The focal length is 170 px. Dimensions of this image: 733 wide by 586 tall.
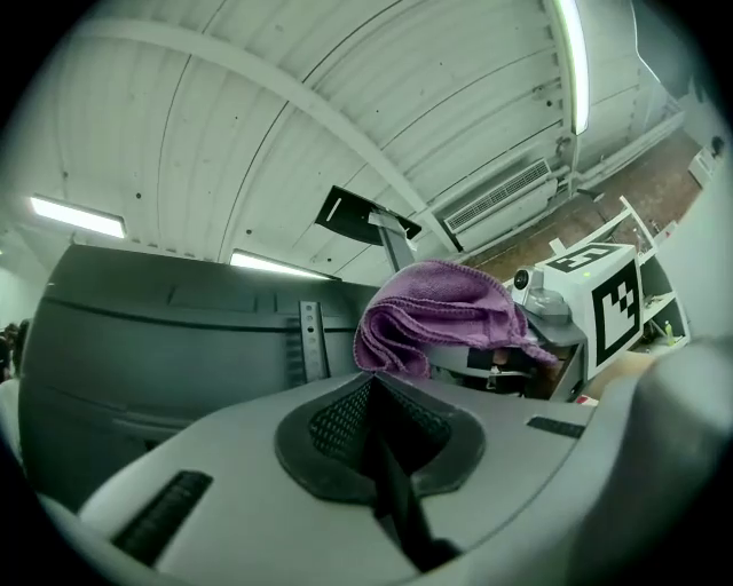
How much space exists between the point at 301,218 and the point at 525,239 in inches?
103.68

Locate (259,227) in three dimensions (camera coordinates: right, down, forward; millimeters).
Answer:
(-1061, -612, 1476)

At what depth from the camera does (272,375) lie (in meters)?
0.186

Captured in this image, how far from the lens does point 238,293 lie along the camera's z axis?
227 millimetres

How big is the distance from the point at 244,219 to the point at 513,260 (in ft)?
9.928

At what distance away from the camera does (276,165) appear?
3.384ft

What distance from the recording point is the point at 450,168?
1.310m

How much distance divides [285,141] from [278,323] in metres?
1.328

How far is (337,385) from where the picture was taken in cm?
8.5

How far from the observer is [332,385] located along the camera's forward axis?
3.38 inches

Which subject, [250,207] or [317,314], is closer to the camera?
[317,314]

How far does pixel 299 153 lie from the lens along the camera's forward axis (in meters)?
1.006

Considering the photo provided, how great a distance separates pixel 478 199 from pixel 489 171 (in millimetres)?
304

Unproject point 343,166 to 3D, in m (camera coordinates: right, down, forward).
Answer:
(-0.195, -0.960, 1.173)

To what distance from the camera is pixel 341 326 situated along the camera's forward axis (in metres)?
0.291

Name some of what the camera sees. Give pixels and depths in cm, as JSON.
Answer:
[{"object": "cloth", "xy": [441, 316], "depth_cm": 9.9}]

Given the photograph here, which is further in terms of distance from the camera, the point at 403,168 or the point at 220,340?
the point at 403,168

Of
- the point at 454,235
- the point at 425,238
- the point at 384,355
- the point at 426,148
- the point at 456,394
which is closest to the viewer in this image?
the point at 456,394
